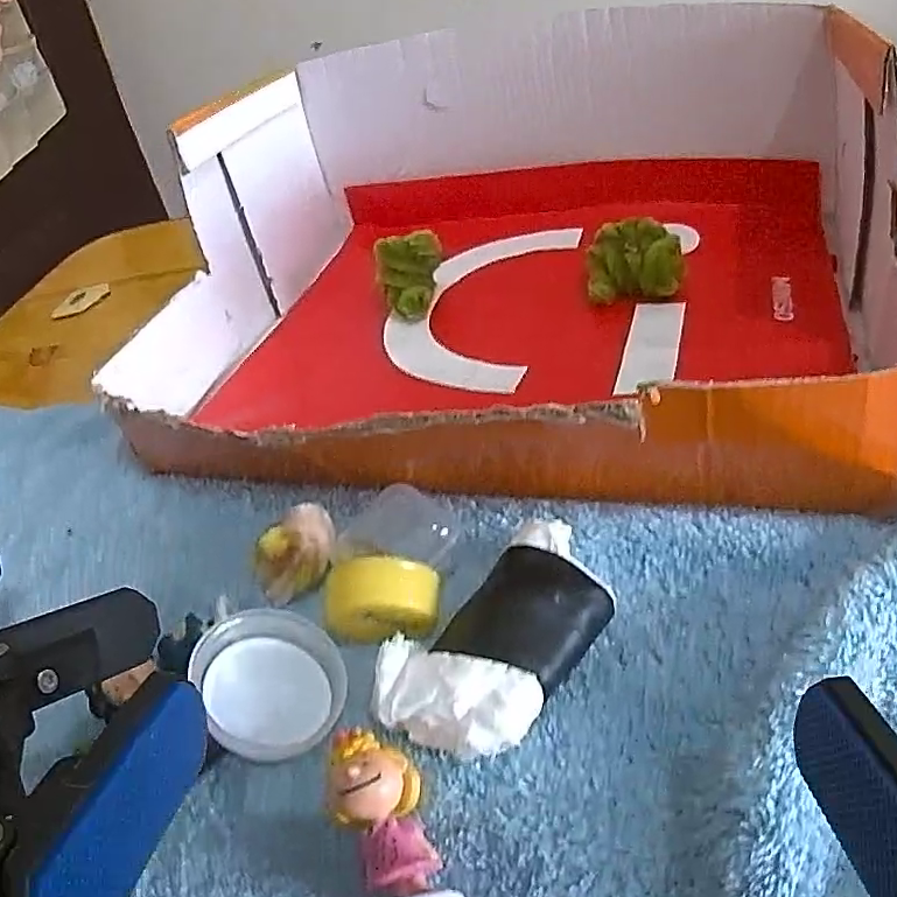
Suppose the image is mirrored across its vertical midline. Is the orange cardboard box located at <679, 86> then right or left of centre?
left

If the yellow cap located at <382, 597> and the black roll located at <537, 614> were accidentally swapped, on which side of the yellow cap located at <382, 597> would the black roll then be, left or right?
left

